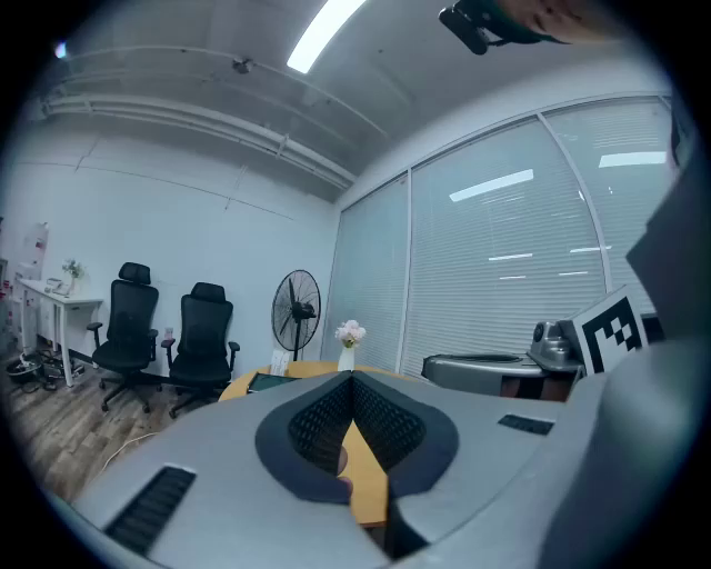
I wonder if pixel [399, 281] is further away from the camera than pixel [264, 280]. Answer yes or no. No
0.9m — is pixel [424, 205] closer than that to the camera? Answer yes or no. No
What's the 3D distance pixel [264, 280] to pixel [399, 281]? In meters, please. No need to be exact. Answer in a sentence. A straight line from pixel [264, 280] to pixel [399, 281] would be 1.5m long.
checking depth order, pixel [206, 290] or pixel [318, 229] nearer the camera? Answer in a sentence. Pixel [206, 290] and pixel [318, 229] differ in depth, and the closer of them is pixel [206, 290].
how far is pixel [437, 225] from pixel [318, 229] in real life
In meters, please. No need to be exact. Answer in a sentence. The distance separating pixel [318, 229] and pixel [437, 225] is roughly 1.7m.
